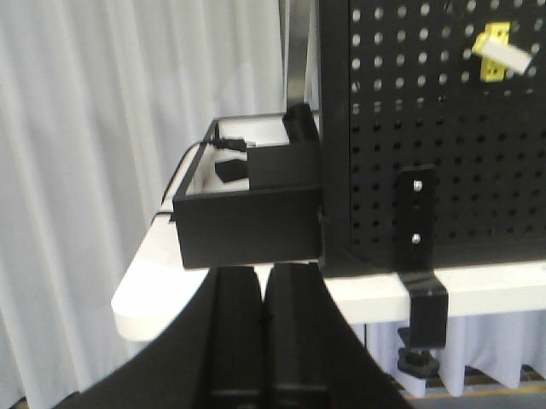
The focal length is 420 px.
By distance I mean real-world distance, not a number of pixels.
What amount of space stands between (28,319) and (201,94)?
0.83m

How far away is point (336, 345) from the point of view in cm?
7.9

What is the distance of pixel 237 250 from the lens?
388mm

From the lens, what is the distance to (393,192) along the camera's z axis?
336mm

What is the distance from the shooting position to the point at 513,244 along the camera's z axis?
0.35 metres

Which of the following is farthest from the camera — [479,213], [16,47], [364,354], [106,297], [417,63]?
[106,297]

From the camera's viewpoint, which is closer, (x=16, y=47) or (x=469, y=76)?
(x=469, y=76)

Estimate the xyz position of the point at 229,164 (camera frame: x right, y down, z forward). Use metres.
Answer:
(-0.045, -0.030, 0.574)

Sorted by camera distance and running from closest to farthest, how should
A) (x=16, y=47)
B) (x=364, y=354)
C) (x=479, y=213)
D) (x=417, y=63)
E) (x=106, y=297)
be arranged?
1. (x=364, y=354)
2. (x=417, y=63)
3. (x=479, y=213)
4. (x=16, y=47)
5. (x=106, y=297)

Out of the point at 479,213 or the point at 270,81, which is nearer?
the point at 479,213

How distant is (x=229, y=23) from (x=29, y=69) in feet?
1.62

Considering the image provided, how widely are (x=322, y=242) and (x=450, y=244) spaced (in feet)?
0.35

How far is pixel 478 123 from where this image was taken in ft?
1.04

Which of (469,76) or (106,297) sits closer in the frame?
(469,76)

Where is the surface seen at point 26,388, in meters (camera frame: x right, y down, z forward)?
(-0.705, 0.603, 1.257)

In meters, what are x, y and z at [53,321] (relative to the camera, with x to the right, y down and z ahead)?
(-0.626, 0.406, 1.267)

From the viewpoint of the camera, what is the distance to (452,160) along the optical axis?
0.33 meters

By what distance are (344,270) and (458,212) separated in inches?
4.08

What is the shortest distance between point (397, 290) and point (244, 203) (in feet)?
0.48

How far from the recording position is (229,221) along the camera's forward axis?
37.7 centimetres

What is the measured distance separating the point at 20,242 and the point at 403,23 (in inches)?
46.99

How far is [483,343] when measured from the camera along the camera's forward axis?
1181mm

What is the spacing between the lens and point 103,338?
4.146ft
